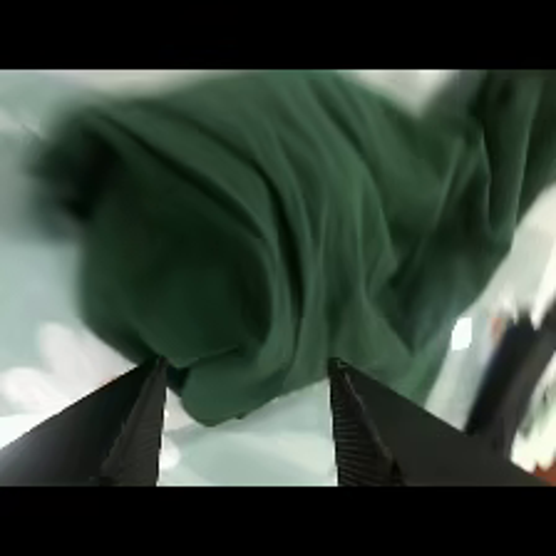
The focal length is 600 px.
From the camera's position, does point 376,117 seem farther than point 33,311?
Yes

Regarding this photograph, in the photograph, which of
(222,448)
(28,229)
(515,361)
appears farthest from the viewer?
(515,361)

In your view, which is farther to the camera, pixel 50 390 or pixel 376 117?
pixel 376 117

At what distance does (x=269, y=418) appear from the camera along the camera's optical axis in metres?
0.355

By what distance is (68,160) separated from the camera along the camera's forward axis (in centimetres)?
20.3

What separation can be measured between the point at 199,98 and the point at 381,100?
14.9cm

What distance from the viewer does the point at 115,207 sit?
223 millimetres

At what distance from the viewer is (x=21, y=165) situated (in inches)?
7.53

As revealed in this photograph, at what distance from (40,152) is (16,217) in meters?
0.023

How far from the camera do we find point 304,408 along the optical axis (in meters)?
0.386

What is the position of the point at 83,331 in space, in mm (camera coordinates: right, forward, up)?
(-68, 229, -17)

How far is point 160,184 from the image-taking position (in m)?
0.232

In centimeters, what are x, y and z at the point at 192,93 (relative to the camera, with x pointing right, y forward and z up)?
(-2.7, 23.8, 7.8)

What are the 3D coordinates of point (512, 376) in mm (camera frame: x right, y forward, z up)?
(365, 859, -128)

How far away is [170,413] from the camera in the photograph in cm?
28.3

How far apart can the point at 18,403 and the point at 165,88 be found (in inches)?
5.08

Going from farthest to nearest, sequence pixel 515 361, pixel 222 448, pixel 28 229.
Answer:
pixel 515 361 > pixel 222 448 > pixel 28 229

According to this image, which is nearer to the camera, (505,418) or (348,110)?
(348,110)

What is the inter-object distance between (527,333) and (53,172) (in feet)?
2.668

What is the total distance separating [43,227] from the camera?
20.4 cm

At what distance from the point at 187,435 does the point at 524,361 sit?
2.331 ft

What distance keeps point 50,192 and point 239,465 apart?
0.673 feet

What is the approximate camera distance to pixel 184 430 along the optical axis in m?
0.295
